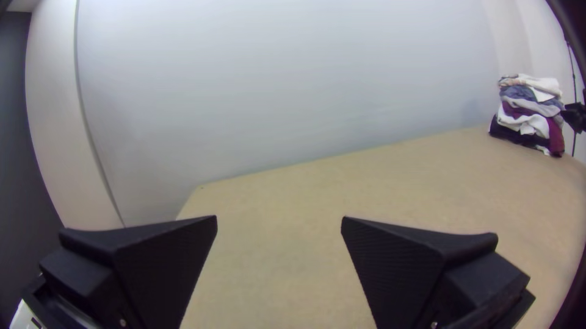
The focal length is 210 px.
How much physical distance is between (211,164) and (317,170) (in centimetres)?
30.3

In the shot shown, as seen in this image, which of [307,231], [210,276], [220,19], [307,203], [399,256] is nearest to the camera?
[399,256]

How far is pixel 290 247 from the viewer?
0.855 ft

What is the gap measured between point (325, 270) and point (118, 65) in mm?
722

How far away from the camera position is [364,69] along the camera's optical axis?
20.50 inches

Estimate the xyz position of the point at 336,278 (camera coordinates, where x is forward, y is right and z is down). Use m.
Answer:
(0.198, 0.062, 0.117)

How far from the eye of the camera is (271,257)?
0.248m

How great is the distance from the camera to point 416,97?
0.558 m

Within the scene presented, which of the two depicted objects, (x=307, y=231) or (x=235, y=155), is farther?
(x=235, y=155)

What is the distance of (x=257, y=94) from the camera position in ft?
1.725

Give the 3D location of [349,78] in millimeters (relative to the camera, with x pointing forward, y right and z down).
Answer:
(529, 199, -252)

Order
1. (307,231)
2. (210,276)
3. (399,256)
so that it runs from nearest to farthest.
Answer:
(399,256), (210,276), (307,231)

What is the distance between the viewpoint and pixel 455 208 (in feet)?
0.756

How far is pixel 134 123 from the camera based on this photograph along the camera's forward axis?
1.685 ft

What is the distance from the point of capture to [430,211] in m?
0.247

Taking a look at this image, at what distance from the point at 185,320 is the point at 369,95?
2.131ft

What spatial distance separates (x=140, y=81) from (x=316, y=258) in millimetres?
617

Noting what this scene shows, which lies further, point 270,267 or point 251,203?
point 251,203

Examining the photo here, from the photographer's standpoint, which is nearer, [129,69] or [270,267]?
[270,267]

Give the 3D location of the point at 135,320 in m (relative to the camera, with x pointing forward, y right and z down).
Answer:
(0.040, -0.044, 0.047)

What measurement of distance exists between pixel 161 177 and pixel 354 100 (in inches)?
24.38

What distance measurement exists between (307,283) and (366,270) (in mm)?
142

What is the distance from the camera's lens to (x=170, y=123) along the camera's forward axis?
528mm
